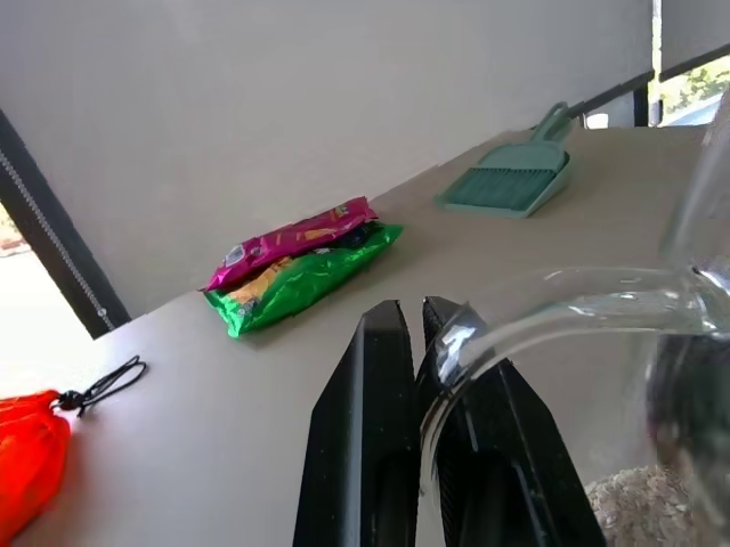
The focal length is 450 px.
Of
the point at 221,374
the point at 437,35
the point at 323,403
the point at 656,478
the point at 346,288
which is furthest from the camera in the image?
the point at 437,35

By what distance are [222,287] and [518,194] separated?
1.070 feet

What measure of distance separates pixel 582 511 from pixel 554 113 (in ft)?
1.887

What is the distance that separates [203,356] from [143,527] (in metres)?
0.168

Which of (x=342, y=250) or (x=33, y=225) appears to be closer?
(x=342, y=250)

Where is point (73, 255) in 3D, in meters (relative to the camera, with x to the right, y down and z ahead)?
(-0.403, -0.028, 0.615)

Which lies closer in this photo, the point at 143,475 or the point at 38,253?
the point at 143,475

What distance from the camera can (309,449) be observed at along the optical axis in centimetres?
6.2

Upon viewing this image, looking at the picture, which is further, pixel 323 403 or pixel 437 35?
pixel 437 35

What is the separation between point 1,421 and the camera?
28.9 cm

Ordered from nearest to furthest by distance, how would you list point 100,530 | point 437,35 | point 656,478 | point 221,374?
1. point 656,478
2. point 100,530
3. point 221,374
4. point 437,35

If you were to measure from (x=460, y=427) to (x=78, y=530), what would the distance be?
11.55 inches

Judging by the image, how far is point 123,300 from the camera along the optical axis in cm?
65.9

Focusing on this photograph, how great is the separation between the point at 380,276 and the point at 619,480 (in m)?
0.310

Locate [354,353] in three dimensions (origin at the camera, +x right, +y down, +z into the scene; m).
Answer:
(-0.002, 0.013, 0.073)

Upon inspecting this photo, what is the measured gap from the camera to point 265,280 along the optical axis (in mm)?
430

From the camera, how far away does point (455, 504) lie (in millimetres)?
65

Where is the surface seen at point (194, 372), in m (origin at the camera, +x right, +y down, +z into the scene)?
(-0.145, 0.081, 0.380)

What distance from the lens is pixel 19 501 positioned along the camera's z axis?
26.5 centimetres

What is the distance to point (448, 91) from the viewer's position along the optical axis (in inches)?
34.11

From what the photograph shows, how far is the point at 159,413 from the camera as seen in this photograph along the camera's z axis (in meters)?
0.341

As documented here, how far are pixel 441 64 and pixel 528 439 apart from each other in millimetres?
895

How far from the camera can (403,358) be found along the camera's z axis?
0.070 meters
